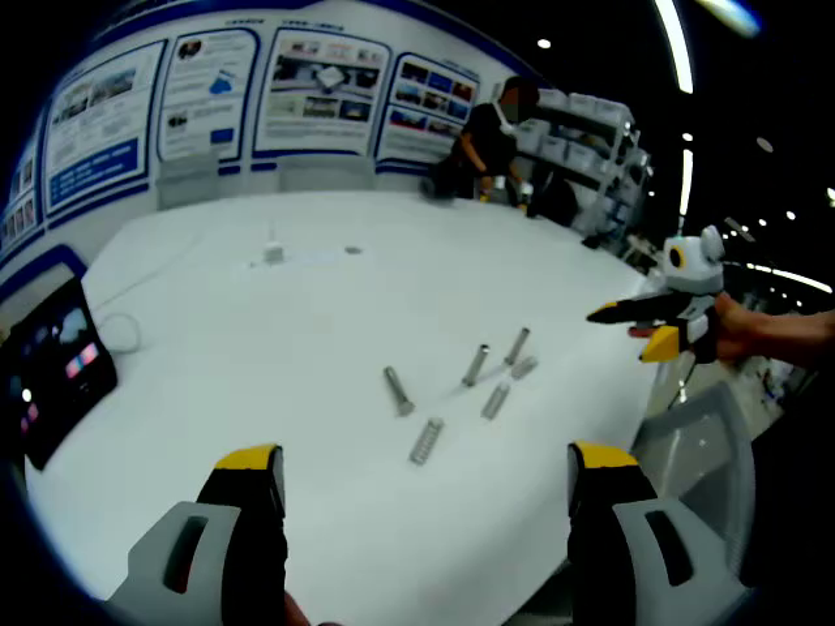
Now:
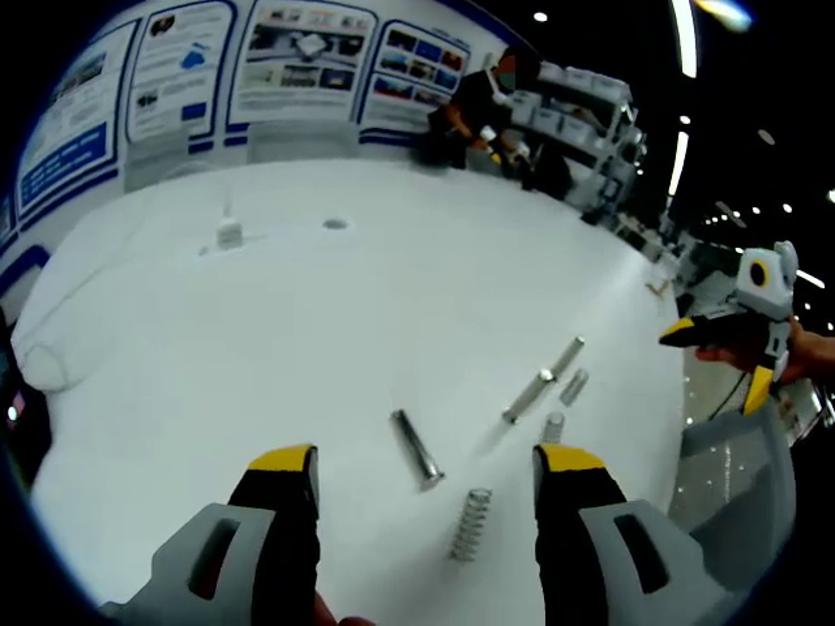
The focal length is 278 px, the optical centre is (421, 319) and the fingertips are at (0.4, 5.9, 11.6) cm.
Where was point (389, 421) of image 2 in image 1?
[382, 375]
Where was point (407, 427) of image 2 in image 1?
[391, 376]
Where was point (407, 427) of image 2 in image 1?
[391, 376]
